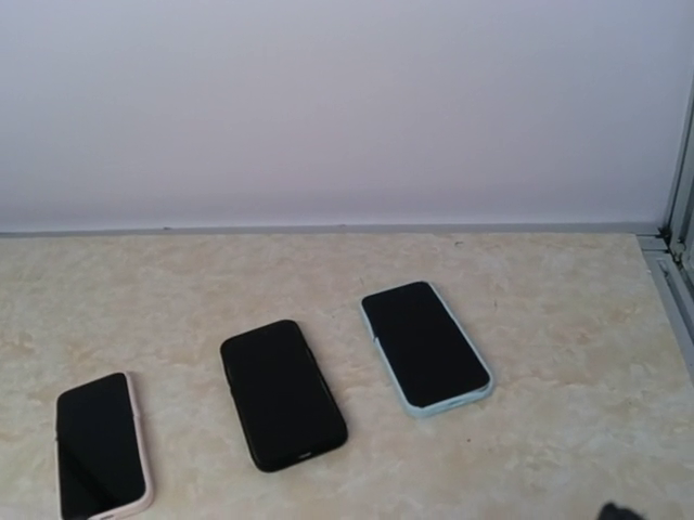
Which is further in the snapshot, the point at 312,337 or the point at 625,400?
the point at 312,337

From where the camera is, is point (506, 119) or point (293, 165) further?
point (293, 165)

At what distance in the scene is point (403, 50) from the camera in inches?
21.64

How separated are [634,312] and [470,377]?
18.3 cm

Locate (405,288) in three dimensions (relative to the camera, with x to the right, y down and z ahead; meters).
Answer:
(0.061, 0.027, 0.533)

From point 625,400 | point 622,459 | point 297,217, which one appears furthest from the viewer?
point 297,217

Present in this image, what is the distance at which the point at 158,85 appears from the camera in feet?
2.01

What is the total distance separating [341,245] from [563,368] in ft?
0.94

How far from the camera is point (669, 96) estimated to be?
1.719ft

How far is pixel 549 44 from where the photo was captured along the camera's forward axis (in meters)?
0.52

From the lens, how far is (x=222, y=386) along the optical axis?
1.556ft

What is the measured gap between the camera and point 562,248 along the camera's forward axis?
22.51 inches

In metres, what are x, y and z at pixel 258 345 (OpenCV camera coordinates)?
(-0.075, 0.077, 0.495)

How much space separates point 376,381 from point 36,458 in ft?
0.99

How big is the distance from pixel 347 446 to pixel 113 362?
25.5 cm

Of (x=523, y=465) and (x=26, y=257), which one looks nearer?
(x=523, y=465)

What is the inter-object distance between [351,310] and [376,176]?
184 mm

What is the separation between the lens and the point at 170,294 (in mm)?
594

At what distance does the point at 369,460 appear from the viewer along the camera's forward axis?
15.59 inches

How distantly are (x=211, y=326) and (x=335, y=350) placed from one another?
0.13 meters

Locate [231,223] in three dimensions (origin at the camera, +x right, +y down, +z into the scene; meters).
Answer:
(-0.144, -0.048, 0.715)

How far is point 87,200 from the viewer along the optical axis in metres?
0.73

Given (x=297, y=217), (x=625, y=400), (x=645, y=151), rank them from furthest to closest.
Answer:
(x=297, y=217)
(x=645, y=151)
(x=625, y=400)
